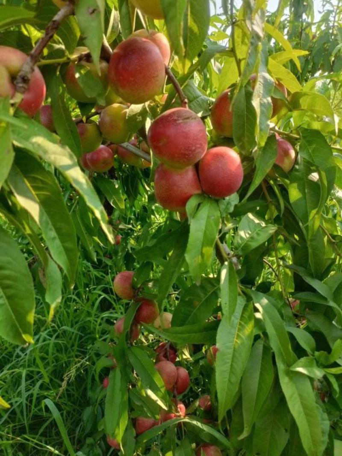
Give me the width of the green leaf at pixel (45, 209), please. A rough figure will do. Roughly 3cm.
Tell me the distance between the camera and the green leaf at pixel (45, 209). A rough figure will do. Roughly 65cm.
